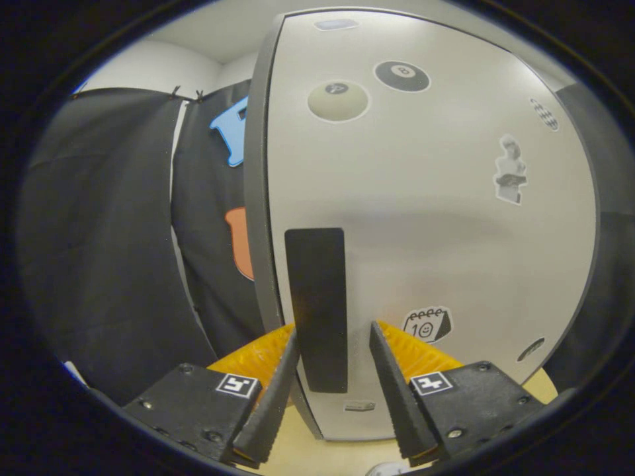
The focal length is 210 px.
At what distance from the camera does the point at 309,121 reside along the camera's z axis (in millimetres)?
140

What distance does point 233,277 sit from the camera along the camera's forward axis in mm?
735

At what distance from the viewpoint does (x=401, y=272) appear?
0.142 meters

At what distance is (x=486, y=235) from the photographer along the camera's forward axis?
0.409 feet

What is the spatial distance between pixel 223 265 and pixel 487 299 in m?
0.787

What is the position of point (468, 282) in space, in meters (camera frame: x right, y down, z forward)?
(0.118, 0.040, 0.133)

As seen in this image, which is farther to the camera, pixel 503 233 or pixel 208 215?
pixel 208 215

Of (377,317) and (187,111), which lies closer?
(377,317)

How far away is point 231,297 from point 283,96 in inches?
30.62

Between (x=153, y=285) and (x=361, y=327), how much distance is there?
854mm

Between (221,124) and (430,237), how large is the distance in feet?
3.111

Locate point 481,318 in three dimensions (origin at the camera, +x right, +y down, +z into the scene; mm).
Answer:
(146, 84, 134)

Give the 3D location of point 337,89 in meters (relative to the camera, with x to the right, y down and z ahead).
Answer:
(0.014, -0.144, 0.136)

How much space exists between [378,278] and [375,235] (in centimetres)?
3.6

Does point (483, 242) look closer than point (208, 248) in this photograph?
Yes

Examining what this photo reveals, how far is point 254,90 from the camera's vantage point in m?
0.151

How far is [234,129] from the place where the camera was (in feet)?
2.337

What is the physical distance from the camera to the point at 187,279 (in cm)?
77.0

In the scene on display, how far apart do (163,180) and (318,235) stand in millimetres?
919

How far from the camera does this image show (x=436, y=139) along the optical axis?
0.122 meters

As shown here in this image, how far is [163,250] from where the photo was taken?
2.285 ft
